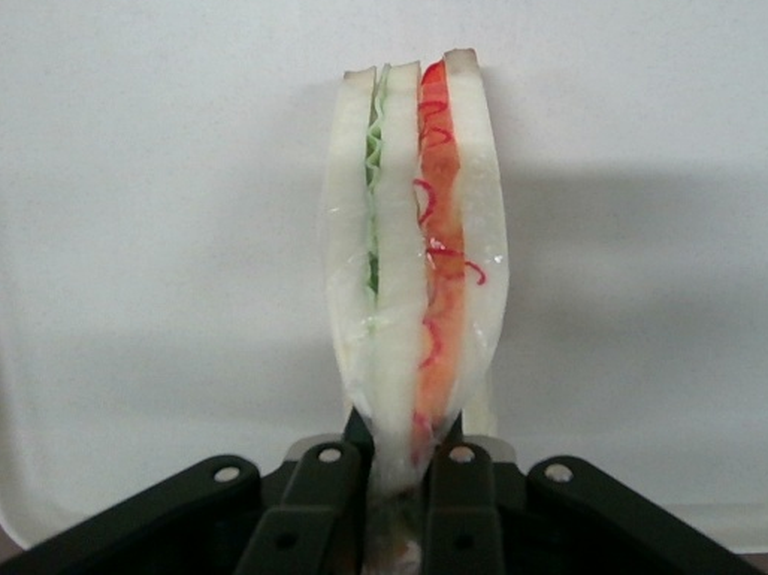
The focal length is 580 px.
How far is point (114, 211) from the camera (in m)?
0.232
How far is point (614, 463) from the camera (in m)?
0.265
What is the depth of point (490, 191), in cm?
15.2
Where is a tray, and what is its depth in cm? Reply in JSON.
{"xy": [154, 232], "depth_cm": 23.5}
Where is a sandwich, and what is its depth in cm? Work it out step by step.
Position in the image: (417, 262)
Edges: (329, 317), (503, 308)
Size in pixels = √((503 - 329)² + (317 - 308)²) = 174 px
True size ≈ 4.2 cm
Depth = focal length · true size / size in pixels = 580 · 4.2 / 174 = 14.0 cm
